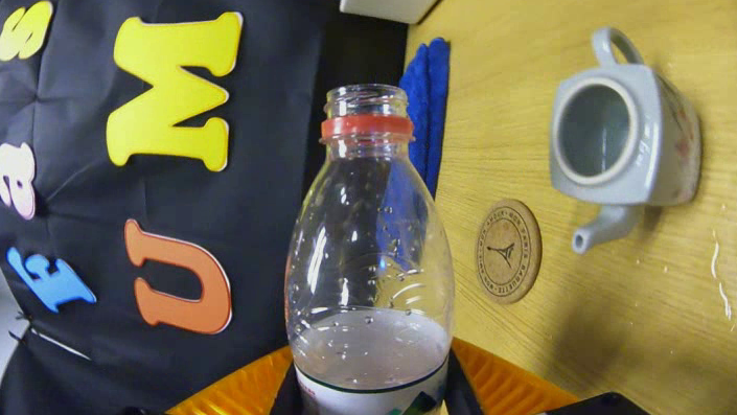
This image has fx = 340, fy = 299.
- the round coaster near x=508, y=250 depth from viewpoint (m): 0.203
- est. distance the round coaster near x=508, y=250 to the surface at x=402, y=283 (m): 0.139
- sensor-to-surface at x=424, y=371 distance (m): 0.093
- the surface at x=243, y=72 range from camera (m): 0.492
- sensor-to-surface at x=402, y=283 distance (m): 0.091
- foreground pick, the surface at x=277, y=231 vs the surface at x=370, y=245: surface at x=370, y=245
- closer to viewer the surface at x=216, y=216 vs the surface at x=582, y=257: surface at x=582, y=257
